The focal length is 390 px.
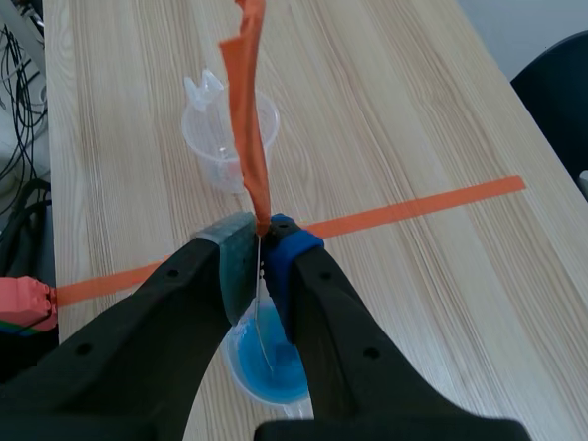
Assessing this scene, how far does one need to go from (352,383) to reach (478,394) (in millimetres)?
372

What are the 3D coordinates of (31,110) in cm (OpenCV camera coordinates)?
(-88.0, -37.0, 129.7)

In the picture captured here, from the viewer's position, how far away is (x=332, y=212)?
0.438 m

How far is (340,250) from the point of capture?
1.377 feet

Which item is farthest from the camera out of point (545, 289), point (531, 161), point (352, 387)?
point (531, 161)

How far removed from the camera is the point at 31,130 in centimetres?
127.1

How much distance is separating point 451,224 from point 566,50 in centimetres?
31.0

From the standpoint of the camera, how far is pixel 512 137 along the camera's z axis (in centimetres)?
48.7

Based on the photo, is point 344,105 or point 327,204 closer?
point 327,204

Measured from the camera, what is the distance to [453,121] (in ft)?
1.626

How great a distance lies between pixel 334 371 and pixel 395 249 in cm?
36.9

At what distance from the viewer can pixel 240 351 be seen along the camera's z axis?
1.115 ft

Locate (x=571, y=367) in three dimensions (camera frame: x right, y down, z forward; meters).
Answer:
(0.273, 0.145, 0.374)

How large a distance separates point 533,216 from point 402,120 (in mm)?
192

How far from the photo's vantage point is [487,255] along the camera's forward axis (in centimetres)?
42.1

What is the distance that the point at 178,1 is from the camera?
0.574m

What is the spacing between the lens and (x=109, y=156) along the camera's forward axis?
462mm

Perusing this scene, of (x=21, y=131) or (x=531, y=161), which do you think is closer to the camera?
(x=531, y=161)

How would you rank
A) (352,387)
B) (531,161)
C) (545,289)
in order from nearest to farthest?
(352,387)
(545,289)
(531,161)

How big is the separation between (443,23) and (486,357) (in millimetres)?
473

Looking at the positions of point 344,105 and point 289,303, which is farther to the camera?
point 344,105

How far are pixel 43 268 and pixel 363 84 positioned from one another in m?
0.562

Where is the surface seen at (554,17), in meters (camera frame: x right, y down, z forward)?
(0.601, -0.468, 0.879)
